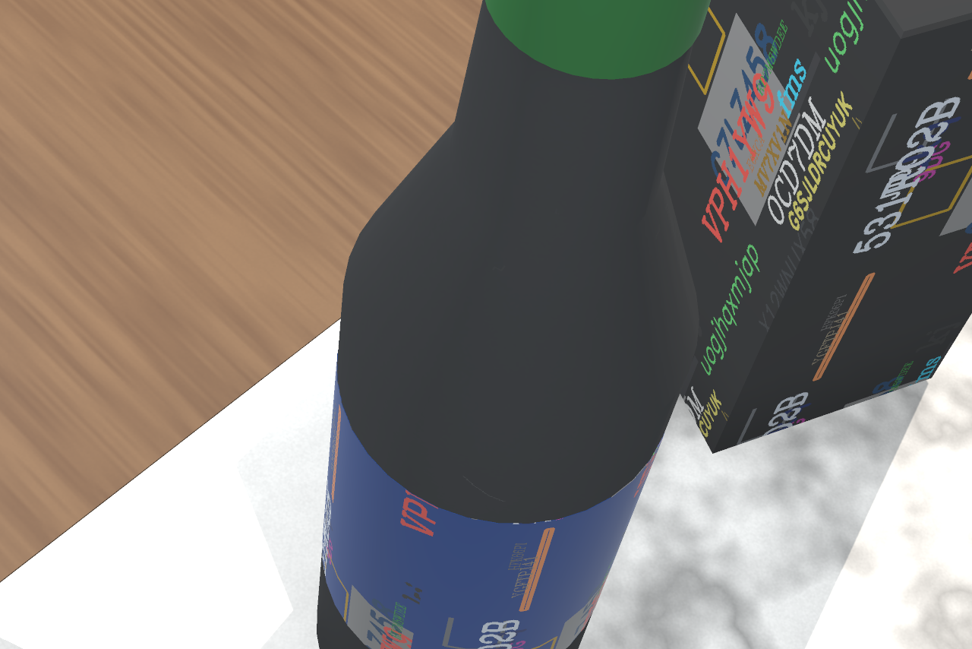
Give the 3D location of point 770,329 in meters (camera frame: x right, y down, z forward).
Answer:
(0.063, 0.001, 0.405)

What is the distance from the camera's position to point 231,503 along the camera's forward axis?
433 mm

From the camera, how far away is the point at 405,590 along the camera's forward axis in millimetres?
343

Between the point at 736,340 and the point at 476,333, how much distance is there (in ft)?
0.51

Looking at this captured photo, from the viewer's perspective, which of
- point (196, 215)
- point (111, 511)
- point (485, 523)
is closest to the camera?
point (485, 523)

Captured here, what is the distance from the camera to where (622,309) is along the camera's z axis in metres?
0.28

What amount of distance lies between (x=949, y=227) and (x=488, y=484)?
14.9 cm

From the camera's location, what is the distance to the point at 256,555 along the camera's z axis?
427 millimetres

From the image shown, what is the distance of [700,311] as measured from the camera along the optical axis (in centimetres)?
43.5

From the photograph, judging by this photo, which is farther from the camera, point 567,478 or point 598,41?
point 567,478

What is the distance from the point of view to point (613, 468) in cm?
30.4

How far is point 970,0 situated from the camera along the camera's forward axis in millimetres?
328

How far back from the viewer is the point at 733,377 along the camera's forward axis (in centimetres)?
42.9

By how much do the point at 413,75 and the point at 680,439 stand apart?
0.13 metres

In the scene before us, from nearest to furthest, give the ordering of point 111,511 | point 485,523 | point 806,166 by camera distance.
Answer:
point 485,523 → point 806,166 → point 111,511

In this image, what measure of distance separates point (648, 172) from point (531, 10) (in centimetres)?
3.9

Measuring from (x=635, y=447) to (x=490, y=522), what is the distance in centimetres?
2.8

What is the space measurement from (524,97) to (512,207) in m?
0.02

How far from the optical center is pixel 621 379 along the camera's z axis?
28.7 centimetres

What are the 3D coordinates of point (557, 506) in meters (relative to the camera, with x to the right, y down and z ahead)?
(0.012, 0.030, 0.307)

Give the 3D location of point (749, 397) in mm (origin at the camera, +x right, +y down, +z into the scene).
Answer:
(62, 17, 432)

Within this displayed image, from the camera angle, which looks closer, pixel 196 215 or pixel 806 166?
pixel 806 166
